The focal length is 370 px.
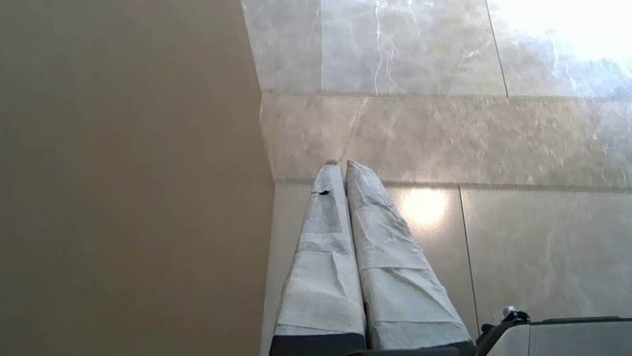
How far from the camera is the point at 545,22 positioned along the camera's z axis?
1054 millimetres

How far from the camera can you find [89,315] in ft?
0.669

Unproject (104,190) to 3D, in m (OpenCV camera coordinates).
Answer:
(-0.127, 0.008, 0.221)

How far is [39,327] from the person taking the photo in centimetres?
16.8

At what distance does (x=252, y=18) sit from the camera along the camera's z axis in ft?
3.573

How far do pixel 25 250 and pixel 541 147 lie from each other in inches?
37.90

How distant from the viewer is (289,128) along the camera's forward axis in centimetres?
90.2

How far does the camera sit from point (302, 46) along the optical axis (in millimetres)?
1031

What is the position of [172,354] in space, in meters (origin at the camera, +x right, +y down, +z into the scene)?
(-0.123, 0.151, 0.311)

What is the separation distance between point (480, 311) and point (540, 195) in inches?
11.76

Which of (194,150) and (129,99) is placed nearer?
(129,99)

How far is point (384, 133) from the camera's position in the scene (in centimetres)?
89.1

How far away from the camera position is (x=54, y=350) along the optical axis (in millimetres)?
178

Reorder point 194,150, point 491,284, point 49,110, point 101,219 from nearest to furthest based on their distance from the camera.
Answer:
1. point 49,110
2. point 101,219
3. point 194,150
4. point 491,284

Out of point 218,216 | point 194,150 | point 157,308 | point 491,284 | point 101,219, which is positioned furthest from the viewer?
point 491,284

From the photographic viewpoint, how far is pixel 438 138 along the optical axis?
881 mm

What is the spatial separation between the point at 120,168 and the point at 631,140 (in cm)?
106.6

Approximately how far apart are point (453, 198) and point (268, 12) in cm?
74.2

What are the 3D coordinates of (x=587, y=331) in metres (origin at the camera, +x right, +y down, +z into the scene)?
(0.321, 0.181, 0.434)

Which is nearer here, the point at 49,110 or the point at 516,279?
the point at 49,110

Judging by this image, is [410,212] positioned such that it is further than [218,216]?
Yes

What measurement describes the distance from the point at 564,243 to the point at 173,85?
31.19 inches

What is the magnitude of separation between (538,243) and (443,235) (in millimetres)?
191
